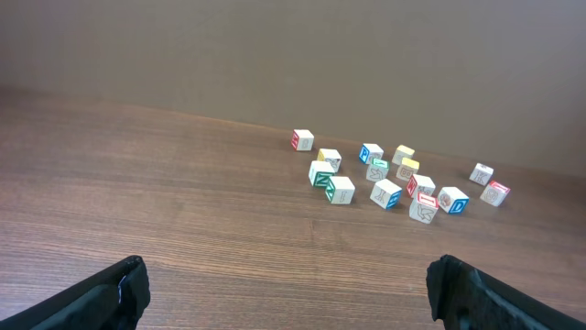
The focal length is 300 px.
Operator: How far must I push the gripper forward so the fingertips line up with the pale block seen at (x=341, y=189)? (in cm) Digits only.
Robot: 28.9
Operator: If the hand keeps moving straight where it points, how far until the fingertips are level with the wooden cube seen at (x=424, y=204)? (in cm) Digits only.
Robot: 28.4
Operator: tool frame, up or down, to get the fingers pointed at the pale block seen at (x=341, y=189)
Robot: down
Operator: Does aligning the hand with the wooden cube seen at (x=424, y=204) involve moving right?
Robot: yep
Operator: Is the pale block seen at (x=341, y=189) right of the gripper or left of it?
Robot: right
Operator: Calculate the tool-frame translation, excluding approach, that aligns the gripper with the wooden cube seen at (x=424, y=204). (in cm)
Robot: right 18.6 and down 16.4
